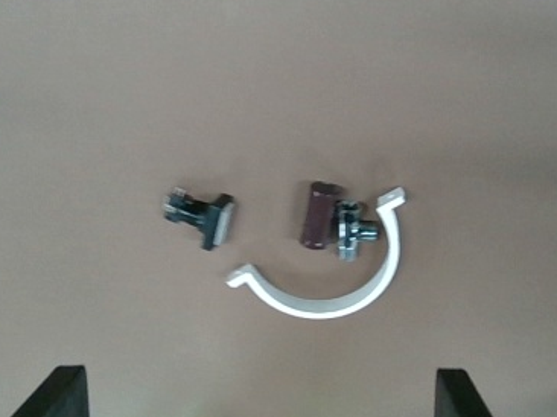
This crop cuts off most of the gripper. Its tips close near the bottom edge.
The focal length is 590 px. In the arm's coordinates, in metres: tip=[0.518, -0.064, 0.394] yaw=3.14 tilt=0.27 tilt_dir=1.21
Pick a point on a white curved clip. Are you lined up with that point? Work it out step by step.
White curved clip: pixel (248, 274)
Spot straight below the gripper: (328, 99)
Offset right in the image ≈ -0.083 m
Offset up in the image ≈ -0.180 m
Image right, in the arm's axes = (cos(yaw), sin(yaw)) = (cos(3.14), sin(3.14)) = (-1.000, 0.002)
Image up, in the arm's axes = (-sin(yaw), cos(yaw)) = (-0.002, -1.000)
Move = offset right * image right + offset up * image up = -0.083 * (-1.000, 0.002) + (-0.180) * (-0.002, -1.000) = (0.083, 0.180) m
Target = tip + move = (0.518, -0.064) + (0.083, 0.180) = (0.601, 0.116) m
Distance to move = sqrt(0.083^2 + 0.180^2) = 0.198 m
Lined up (within 0.02 m)? 0.198 >= 0.02, so no
